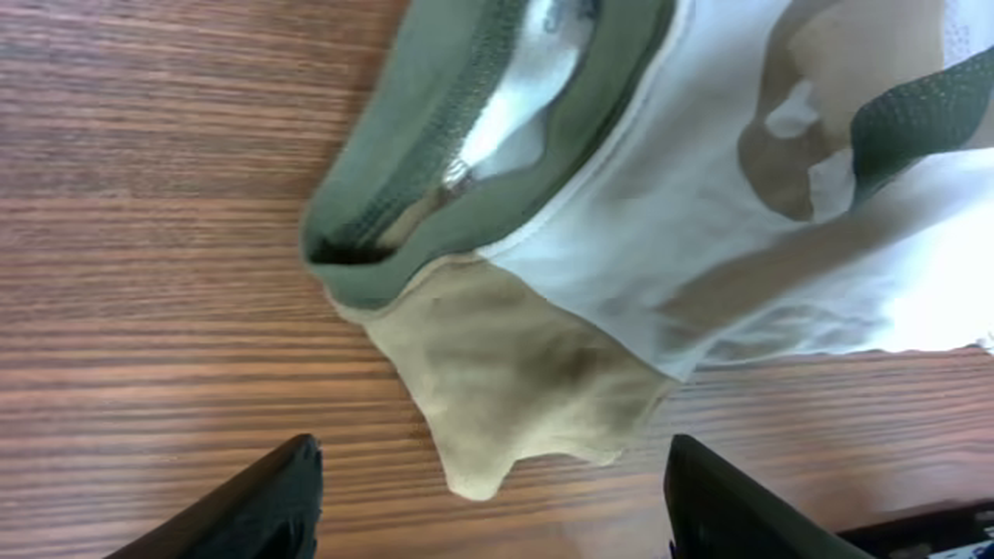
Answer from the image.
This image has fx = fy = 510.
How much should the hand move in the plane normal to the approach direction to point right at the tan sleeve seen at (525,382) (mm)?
Go 10 mm right and 33 mm down.
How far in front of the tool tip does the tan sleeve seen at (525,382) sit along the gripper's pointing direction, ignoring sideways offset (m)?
0.067 m more.
